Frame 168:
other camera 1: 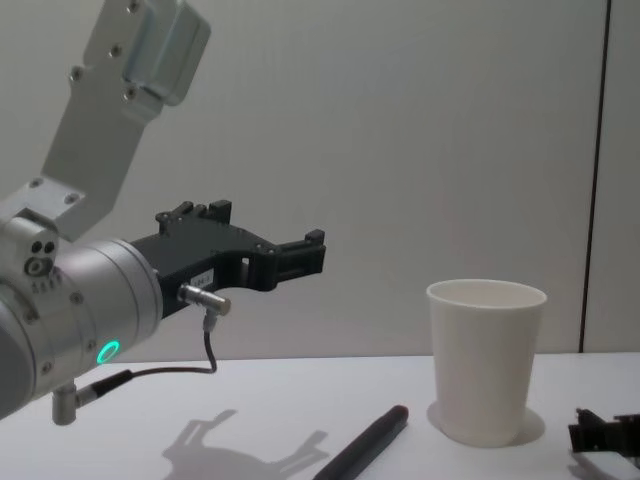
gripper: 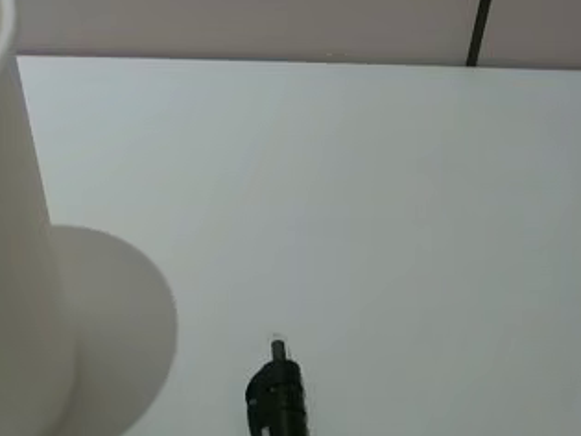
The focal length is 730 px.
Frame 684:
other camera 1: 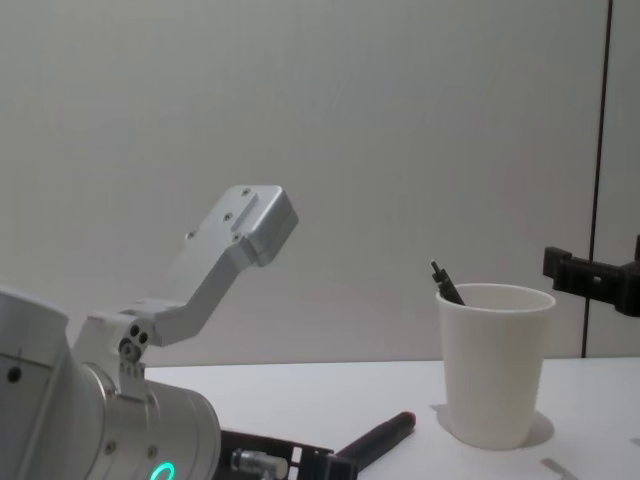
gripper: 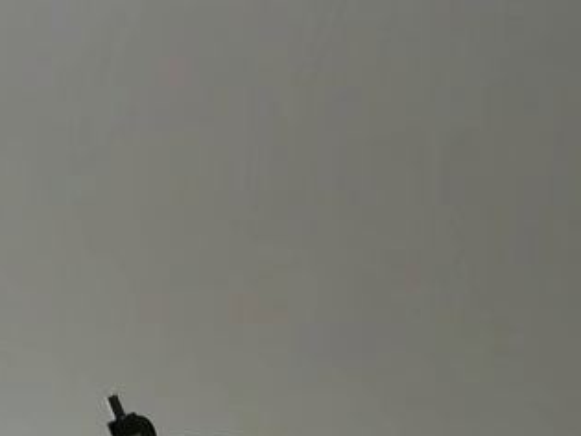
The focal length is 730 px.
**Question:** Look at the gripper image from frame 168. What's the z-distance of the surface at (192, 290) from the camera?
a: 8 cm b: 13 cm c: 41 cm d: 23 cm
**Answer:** d

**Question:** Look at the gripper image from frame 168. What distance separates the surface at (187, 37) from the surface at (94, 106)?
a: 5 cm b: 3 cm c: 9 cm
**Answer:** a

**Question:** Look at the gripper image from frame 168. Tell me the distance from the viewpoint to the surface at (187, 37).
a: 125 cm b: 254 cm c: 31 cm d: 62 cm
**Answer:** c

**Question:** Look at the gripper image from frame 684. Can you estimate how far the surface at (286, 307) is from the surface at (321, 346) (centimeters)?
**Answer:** 3 cm

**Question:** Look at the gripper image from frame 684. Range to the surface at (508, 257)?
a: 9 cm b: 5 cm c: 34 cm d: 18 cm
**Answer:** c

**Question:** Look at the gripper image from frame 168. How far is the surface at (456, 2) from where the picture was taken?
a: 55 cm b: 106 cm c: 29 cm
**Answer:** c

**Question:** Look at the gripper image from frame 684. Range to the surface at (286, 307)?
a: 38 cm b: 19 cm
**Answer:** a

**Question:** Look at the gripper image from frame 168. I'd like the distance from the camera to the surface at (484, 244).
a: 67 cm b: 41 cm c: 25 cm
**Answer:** c

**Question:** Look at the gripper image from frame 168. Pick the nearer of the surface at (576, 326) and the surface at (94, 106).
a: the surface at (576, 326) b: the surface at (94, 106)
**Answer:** a

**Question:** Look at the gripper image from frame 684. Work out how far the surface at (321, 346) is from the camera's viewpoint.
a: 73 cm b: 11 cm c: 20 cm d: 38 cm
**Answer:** d

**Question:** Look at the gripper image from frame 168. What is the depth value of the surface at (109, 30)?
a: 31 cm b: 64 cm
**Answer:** a

